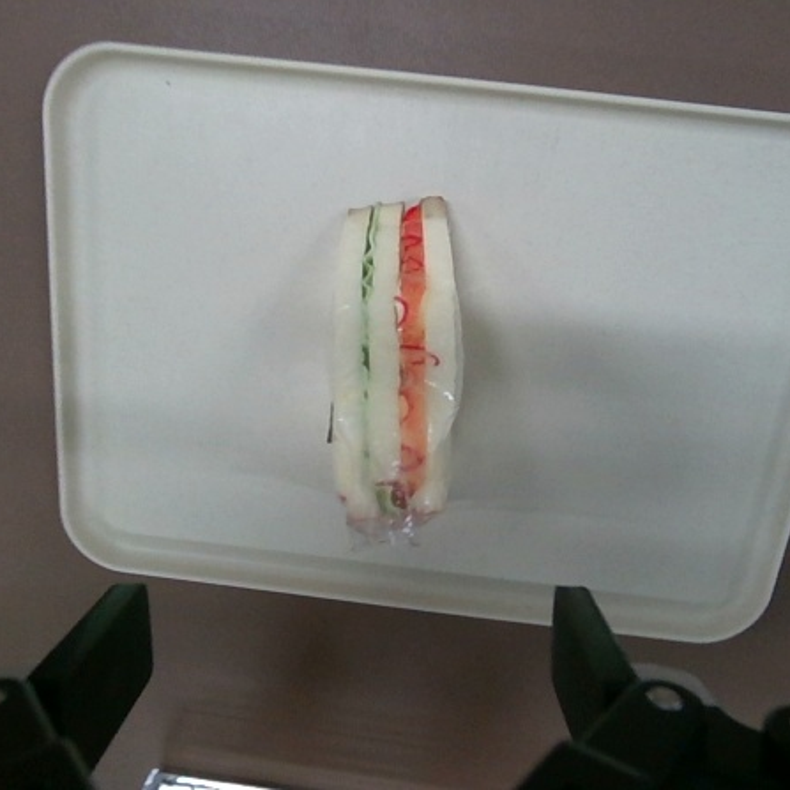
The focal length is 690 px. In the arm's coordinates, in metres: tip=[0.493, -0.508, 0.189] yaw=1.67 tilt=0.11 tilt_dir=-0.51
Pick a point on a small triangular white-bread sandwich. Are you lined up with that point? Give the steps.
Small triangular white-bread sandwich: at (395, 366)
Where the gripper would land: (395, 426)
Gap right in the picture ≈ 0.000 m
Gap up in the picture ≈ 0.024 m
Picture right, in the arm's axes = (cos(yaw), sin(yaw)) = (cos(1.67), sin(1.67)) = (-0.099, 0.995)
Picture up, in the arm's axes = (-sin(yaw), cos(yaw)) = (-0.995, -0.099)
Move = gap right × picture right + gap up × picture up = 0.000 × (-0.099, 0.995) + 0.024 × (-0.995, -0.099) = (-0.024, -0.002) m
Target = tip + move = (0.493, -0.508) + (-0.024, -0.002) = (0.469, -0.510) m
Length of the move = √((-0.024)² + (-0.002)²) = 0.024 m
Lined up (within 0.02 m)? 0.024 ≥ 0.02, so no
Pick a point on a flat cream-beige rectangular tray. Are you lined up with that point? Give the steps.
Flat cream-beige rectangular tray: at (653, 329)
Where the gripper would land: (395, 426)
Gap right in the picture ≈ 0.119 m
Gap up in the picture ≈ 0.028 m
Picture right, in the arm's axes = (cos(yaw), sin(yaw)) = (cos(1.67), sin(1.67)) = (-0.099, 0.995)
Picture up, in the arm's axes = (-sin(yaw), cos(yaw)) = (-0.995, -0.099)
Move = gap right × picture right + gap up × picture up = 0.119 × (-0.099, 0.995) + 0.028 × (-0.995, -0.099) = (-0.040, 0.116) m
Target = tip + move = (0.493, -0.508) + (-0.040, 0.116) = (0.453, -0.392) m
Length of the move = √((-0.040)² + 0.116²) = 0.123 m
Lined up (within 0.02 m)? 0.123 ≥ 0.02, so no
